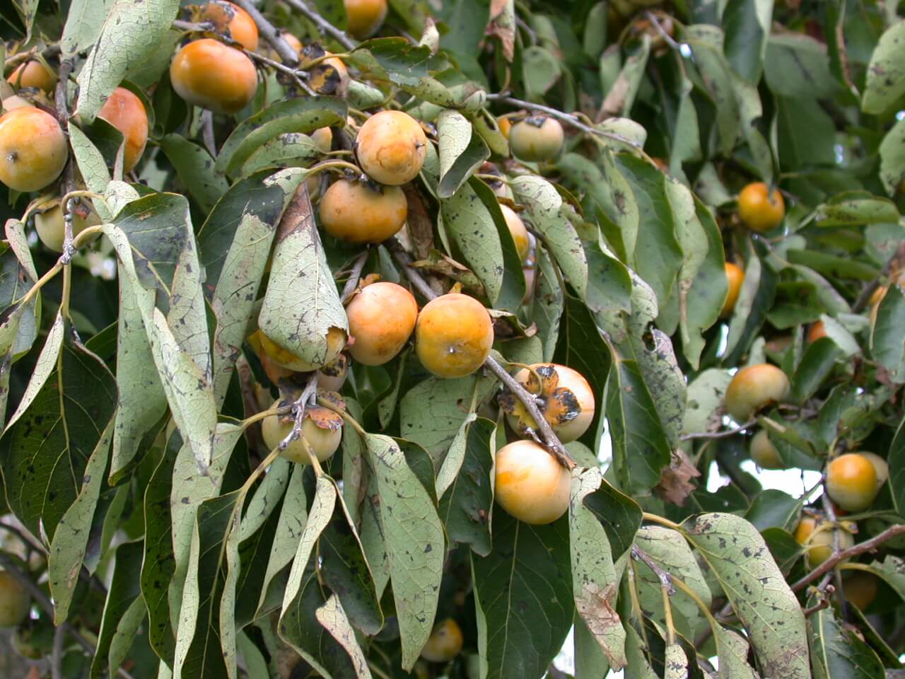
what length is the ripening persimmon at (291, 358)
Roughly 3.8 centimetres.
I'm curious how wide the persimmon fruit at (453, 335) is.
Roughly 3.5 centimetres.
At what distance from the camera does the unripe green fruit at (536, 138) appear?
Roughly 91.2 centimetres.
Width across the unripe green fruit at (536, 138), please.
Roughly 3.4 centimetres.
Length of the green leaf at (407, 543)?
Roughly 10.0 centimetres.
